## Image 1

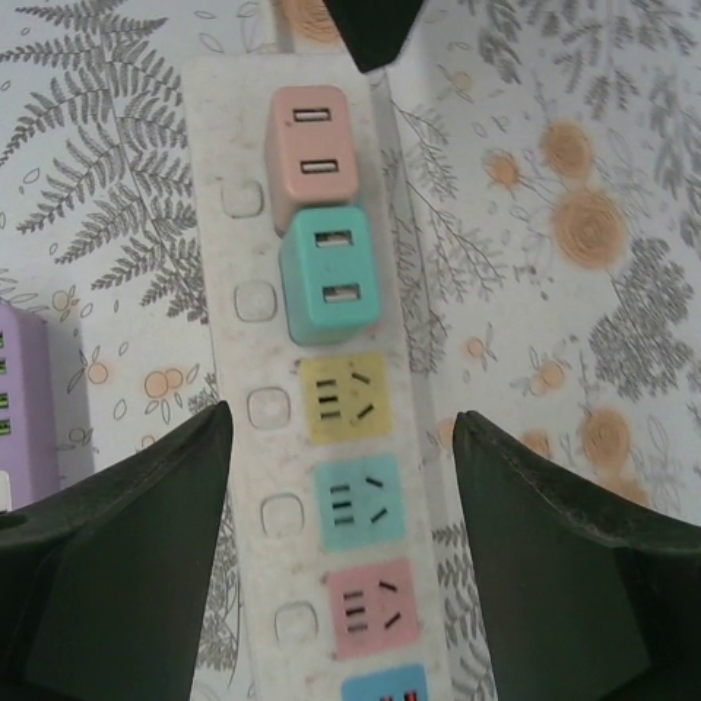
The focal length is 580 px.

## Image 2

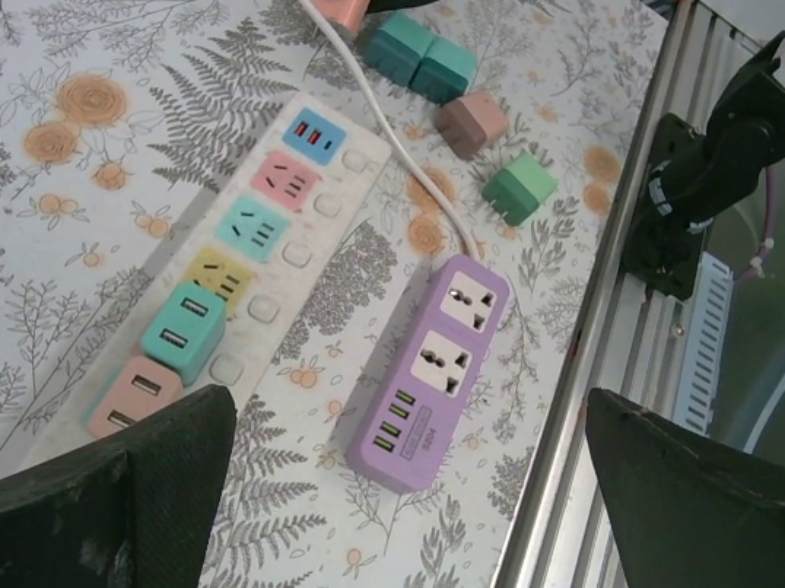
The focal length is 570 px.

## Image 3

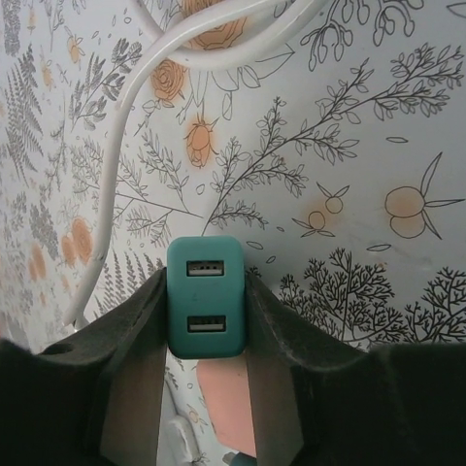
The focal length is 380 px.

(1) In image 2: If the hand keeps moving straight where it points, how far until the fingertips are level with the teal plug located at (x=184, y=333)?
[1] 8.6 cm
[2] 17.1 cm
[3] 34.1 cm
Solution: 1
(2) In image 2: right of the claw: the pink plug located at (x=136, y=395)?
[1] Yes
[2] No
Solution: 2
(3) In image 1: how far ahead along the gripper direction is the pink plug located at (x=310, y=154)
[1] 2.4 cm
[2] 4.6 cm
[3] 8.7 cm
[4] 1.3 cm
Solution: 3
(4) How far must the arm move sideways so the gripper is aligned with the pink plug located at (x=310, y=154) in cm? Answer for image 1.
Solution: 1.1 cm to the left
